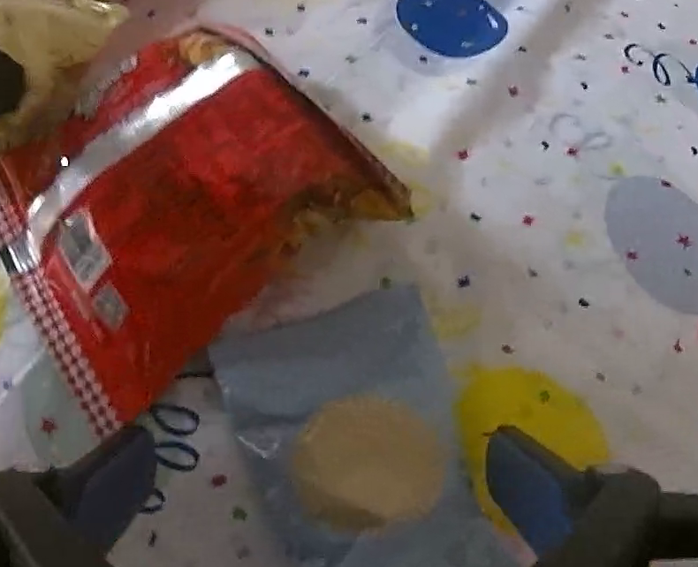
Estimate depth: the point at [100, 431]. Measure in cm.
16.6cm

Estimate depth: the point at [237, 287]. Measure in cm.
16.7cm

Estimate depth: the point at [170, 380]. Measure in cm.
16.8cm

Estimate depth: the point at [441, 485]. Measure in cm.
15.3cm

Estimate depth: the point at [533, 253]. Measure in cm.
19.4cm

